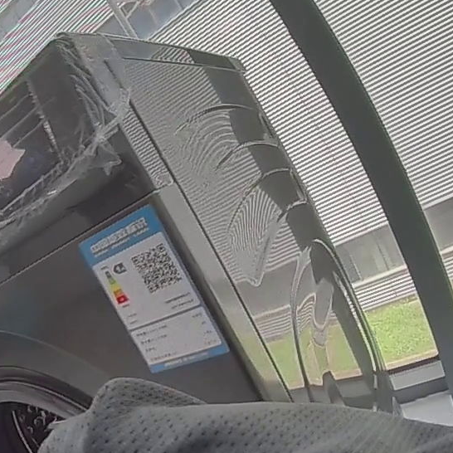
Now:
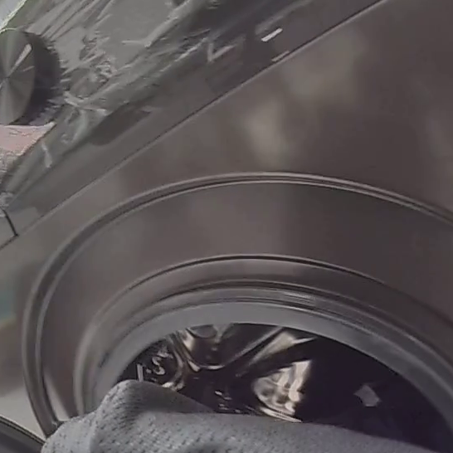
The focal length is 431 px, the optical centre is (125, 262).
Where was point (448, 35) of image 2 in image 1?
[75, 281]
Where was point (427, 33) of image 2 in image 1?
[65, 279]
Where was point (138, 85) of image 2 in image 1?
out of view
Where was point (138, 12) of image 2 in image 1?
out of view
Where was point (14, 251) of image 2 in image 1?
out of view
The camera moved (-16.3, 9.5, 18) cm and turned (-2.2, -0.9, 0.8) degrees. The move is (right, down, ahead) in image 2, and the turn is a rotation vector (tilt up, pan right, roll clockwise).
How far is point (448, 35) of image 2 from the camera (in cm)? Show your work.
Match in image 1: (75, 281)
Lens distortion: too large to triangulate
Depth ≈ 13.7 cm
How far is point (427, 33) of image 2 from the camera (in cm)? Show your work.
Match in image 1: (65, 279)
Lens distortion: too large to triangulate
Depth ≈ 14.1 cm
